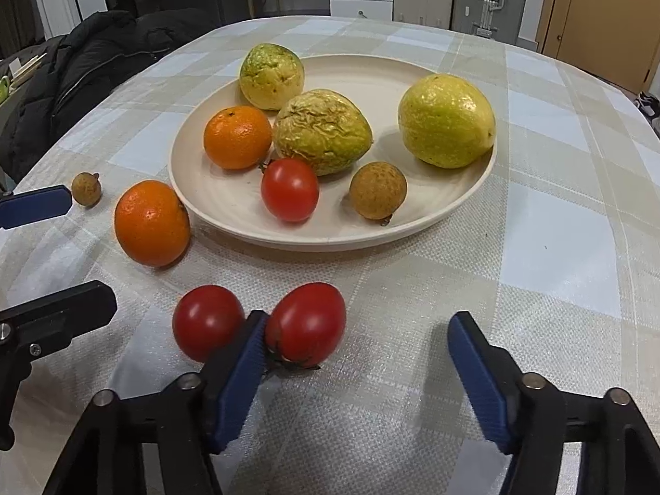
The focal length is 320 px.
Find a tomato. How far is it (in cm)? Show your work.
Pixel: (289, 190)
Opposite edges: (286, 158), (293, 224)
Span in the image = sqrt((293 - 286)**2 + (224 - 158)**2) = 66 px
Real span ~ 3.2 cm
Distance from the camera = focal length * real span / span in the image = 320 * 3.2 / 66 = 15.5 cm
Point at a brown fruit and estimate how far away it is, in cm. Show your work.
Pixel: (378, 190)
Opposite edges: (359, 214), (395, 166)
Span in the image = sqrt((395 - 359)**2 + (214 - 166)**2) = 60 px
Real span ~ 2.9 cm
Distance from the camera = focal length * real span / span in the image = 320 * 2.9 / 60 = 15.5 cm
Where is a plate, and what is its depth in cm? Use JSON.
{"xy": [221, 202], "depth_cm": 16.6}
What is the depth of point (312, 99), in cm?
15.0
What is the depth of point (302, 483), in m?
0.090
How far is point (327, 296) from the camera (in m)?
0.110
